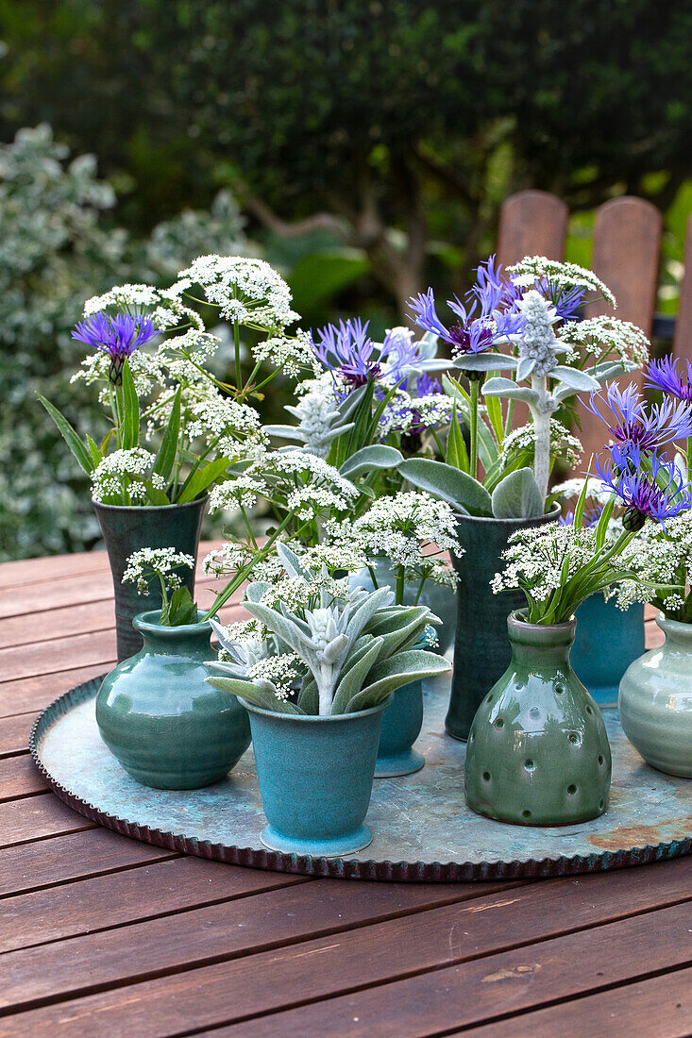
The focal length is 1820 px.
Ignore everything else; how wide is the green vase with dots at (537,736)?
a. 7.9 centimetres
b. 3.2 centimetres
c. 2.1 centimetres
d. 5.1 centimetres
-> a
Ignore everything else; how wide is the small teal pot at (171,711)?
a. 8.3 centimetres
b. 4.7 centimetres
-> a
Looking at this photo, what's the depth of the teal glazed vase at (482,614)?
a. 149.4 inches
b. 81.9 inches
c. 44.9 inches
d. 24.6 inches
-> c
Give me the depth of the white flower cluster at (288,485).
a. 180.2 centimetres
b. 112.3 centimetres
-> b
